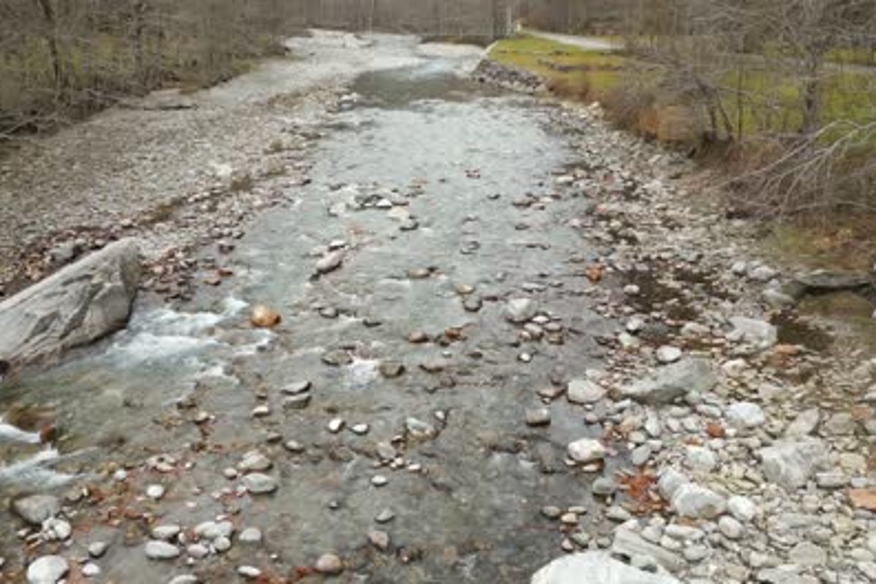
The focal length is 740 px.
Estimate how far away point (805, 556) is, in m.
6.543
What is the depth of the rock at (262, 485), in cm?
784.0
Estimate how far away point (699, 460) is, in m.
7.941
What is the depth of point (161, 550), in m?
6.844
